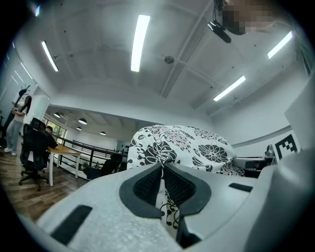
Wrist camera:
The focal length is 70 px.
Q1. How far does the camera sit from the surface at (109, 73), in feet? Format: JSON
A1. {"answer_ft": 6.4}

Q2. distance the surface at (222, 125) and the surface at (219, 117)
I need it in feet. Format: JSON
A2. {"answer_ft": 1.3}

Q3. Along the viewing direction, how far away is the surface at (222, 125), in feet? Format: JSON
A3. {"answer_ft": 8.9}

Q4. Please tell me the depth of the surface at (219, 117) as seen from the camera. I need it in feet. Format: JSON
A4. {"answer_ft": 9.5}

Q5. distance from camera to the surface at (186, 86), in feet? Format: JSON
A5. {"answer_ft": 7.7}

